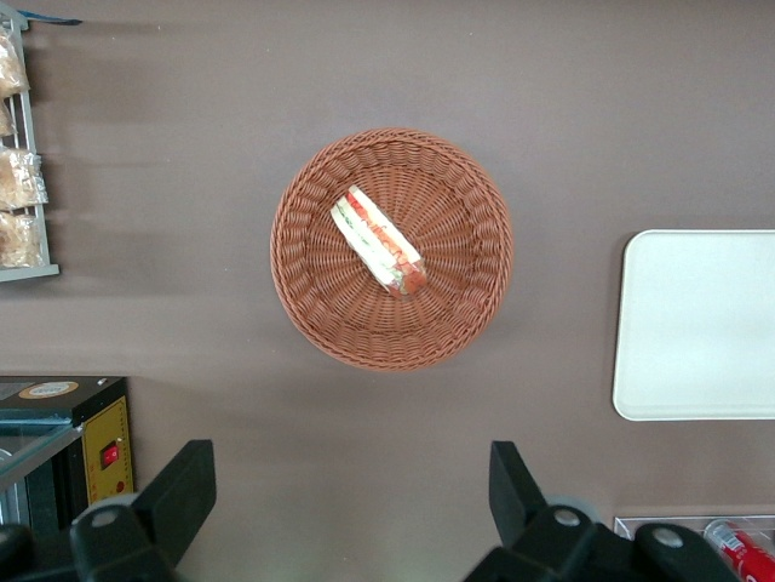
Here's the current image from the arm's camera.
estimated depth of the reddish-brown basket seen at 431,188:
59.7 cm
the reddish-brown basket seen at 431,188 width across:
28.9 cm
